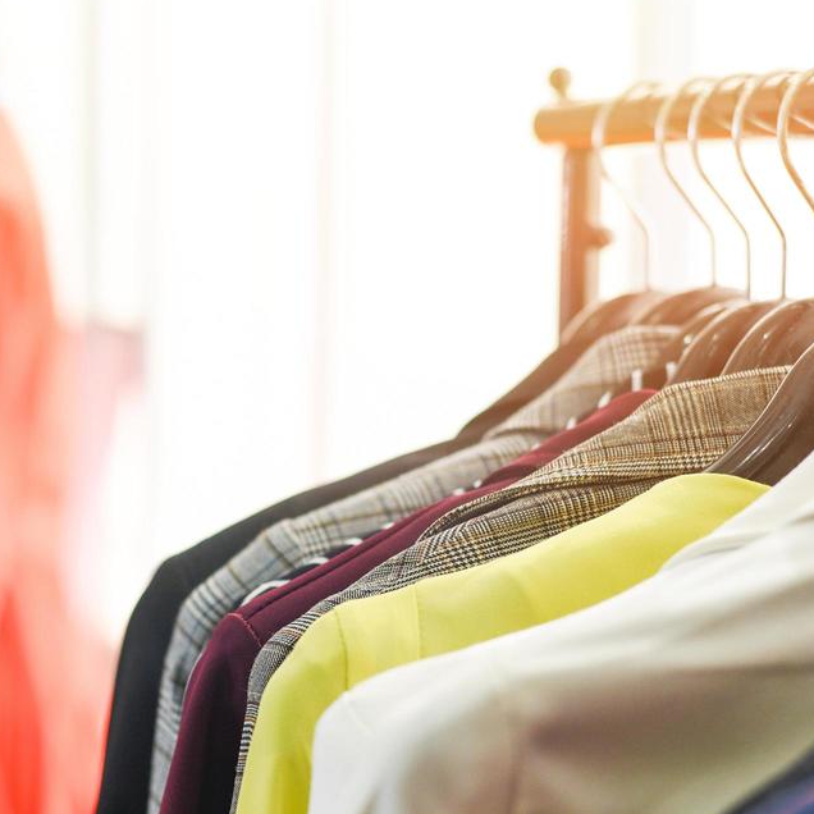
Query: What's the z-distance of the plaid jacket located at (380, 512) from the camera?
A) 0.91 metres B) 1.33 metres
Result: B) 1.33 metres
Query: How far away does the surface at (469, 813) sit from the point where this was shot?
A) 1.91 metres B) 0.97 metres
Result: B) 0.97 metres
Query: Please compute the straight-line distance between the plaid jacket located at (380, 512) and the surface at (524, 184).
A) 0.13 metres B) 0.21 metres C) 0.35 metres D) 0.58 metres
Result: D) 0.58 metres
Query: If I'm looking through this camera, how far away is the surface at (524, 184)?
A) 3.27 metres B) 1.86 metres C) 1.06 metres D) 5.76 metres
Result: B) 1.86 metres
